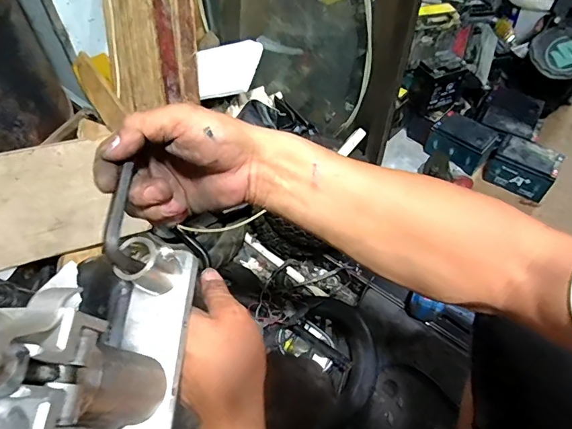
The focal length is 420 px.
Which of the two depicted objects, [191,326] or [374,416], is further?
[374,416]

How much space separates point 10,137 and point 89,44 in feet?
1.12

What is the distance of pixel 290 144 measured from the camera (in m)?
0.35

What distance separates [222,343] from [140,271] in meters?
0.08

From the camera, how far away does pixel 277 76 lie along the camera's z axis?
112.4cm

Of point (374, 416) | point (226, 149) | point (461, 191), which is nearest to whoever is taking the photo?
point (226, 149)

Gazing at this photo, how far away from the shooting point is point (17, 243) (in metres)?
0.87

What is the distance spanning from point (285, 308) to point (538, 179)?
704 mm

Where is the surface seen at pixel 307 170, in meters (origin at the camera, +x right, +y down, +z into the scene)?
(0.018, -0.037, 0.352)

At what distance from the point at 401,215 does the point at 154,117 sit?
0.678ft

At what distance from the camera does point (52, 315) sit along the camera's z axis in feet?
0.63

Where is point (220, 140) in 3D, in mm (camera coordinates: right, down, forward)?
(-50, -56, 319)

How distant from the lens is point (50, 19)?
977mm

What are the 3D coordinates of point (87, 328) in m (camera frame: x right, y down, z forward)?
(-0.097, 0.056, 0.206)

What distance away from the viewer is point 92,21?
103.6 centimetres

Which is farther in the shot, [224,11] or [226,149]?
[224,11]

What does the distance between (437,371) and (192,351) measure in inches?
26.18

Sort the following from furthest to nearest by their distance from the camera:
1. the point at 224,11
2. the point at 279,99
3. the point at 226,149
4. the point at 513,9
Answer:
the point at 513,9
the point at 224,11
the point at 279,99
the point at 226,149

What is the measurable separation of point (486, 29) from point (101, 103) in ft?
3.32

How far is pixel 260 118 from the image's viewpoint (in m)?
1.01

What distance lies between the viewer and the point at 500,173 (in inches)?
43.00

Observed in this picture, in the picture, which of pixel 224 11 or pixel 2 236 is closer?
pixel 2 236

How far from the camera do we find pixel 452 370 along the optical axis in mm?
828
